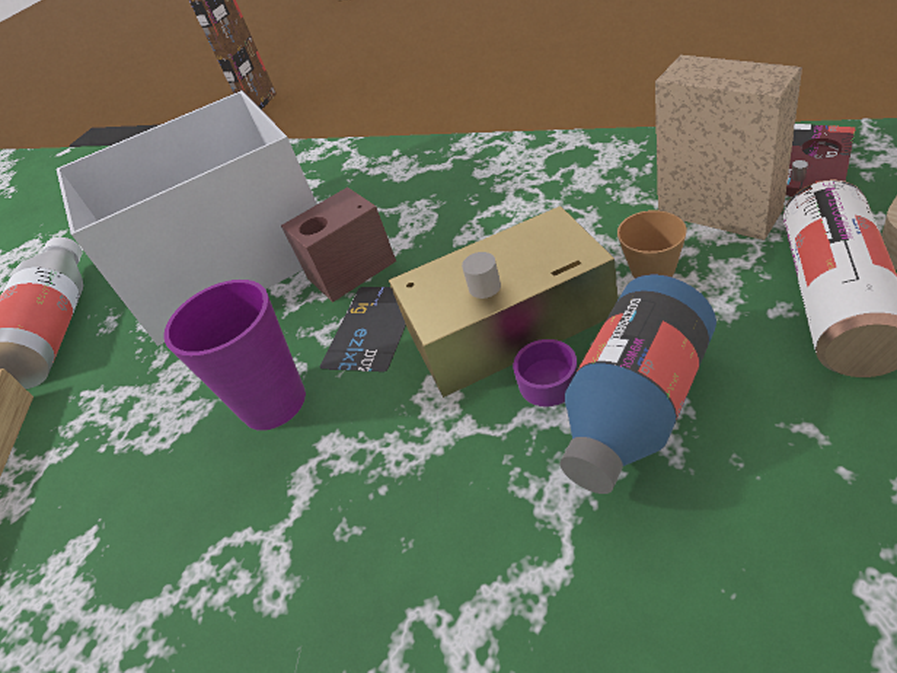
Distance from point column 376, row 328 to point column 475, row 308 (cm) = 11.2 centimetres
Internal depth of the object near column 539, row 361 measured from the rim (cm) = 1.6 centimetres
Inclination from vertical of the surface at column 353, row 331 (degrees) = 90°
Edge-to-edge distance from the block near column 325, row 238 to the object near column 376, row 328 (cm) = 0.4 centimetres
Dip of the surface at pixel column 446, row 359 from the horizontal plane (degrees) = 90°
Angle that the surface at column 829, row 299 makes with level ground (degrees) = 46°
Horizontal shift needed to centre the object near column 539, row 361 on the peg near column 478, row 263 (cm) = 5.4 centimetres
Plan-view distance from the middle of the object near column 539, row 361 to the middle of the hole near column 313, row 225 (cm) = 21.6 centimetres
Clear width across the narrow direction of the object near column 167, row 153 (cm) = 12.0 centimetres
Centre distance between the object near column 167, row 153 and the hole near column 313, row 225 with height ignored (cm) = 12.0 centimetres
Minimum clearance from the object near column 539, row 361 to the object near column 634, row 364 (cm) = 1.1 centimetres
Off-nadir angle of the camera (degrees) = 45°
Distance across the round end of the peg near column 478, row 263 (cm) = 2.2 centimetres
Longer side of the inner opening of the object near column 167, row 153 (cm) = 15.9 centimetres
